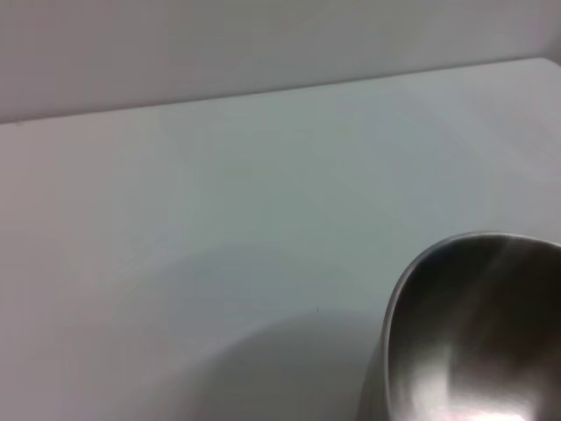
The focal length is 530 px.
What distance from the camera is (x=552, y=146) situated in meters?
0.59

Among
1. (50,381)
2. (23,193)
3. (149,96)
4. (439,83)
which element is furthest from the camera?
(439,83)

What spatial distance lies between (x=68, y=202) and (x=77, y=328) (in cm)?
9.2

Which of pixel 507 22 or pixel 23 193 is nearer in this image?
pixel 23 193

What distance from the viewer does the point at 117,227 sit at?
0.34m

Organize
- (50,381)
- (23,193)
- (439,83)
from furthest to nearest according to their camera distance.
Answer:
(439,83), (23,193), (50,381)

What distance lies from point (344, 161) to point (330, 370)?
0.20 metres

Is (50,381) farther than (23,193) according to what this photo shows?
No

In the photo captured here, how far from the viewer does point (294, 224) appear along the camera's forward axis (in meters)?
0.39

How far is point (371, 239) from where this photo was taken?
1.318 ft

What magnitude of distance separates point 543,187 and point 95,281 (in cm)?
42.5

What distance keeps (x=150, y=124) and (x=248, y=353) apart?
0.20 m

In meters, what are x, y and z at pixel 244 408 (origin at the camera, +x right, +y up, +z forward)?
(-0.016, -0.104, 0.285)

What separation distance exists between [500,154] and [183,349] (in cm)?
39.2

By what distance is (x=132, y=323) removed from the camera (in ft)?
0.99

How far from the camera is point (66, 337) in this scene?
0.28 m

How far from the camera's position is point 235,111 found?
465mm

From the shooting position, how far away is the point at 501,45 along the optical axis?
0.68m

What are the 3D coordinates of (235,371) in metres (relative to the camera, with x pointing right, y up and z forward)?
(-0.022, -0.088, 0.298)

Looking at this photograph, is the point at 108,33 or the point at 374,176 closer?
the point at 108,33

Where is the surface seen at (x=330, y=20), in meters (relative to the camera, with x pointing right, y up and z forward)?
(0.048, 0.167, 0.468)

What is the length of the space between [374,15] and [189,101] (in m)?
0.19

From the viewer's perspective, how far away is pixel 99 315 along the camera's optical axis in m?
0.30
